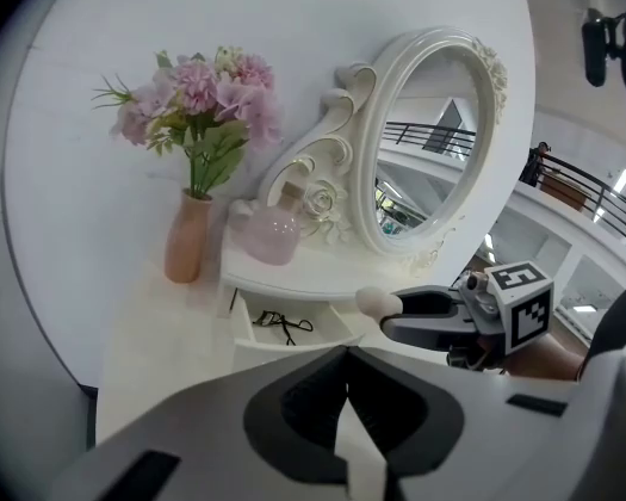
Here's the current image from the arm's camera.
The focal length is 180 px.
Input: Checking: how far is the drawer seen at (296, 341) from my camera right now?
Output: Approx. 0.246 m
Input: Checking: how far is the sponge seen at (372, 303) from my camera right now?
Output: Approx. 0.183 m
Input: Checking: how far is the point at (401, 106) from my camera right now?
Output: Approx. 3.558 m
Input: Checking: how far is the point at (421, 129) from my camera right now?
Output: Approx. 3.689 m
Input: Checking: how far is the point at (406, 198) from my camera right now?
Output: Approx. 3.841 m
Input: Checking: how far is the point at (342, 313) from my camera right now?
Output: Approx. 0.393 m
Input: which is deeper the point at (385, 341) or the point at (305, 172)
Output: The point at (385, 341)
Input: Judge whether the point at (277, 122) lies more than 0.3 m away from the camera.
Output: Nope
